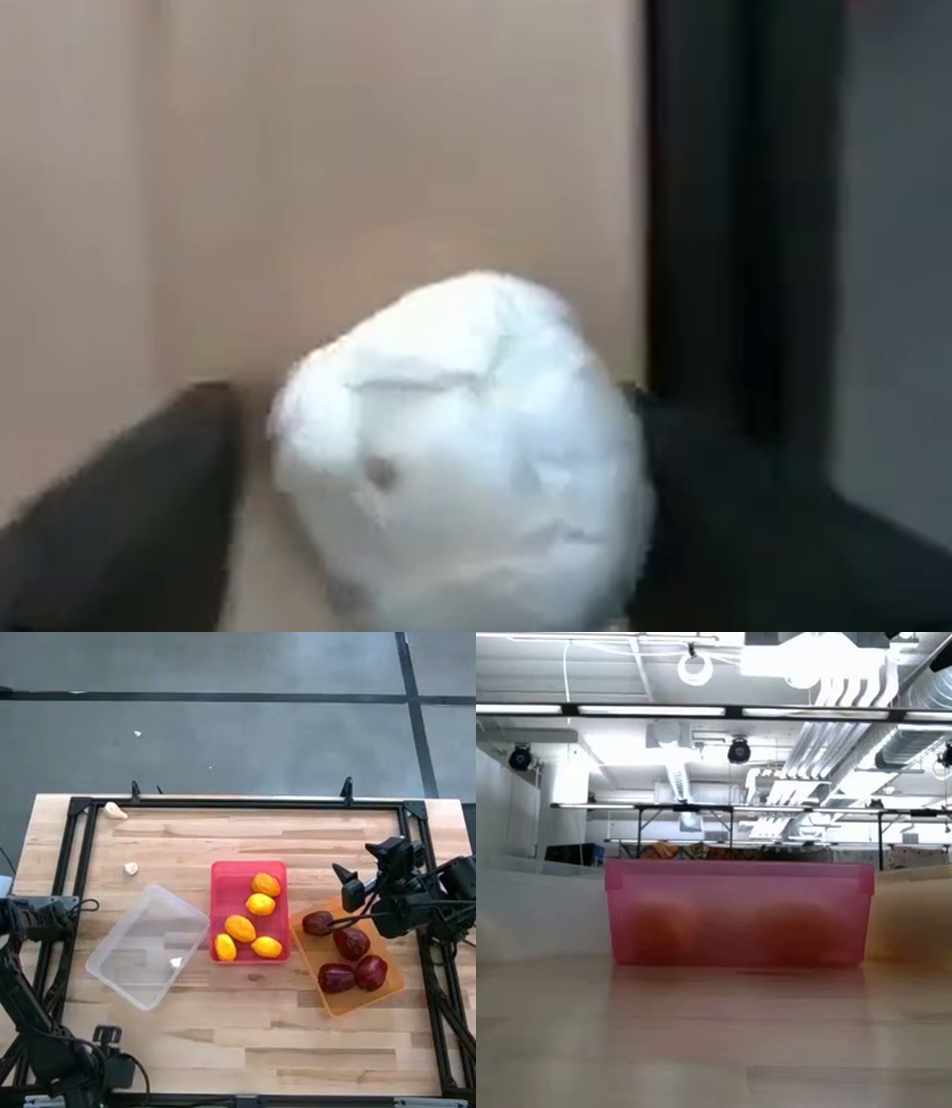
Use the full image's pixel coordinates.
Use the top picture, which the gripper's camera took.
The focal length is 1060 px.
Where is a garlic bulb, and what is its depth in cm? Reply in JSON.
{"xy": [461, 470], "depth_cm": 8.8}
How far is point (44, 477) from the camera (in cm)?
11.3
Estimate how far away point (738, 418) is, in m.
0.120
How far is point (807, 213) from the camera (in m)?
0.115
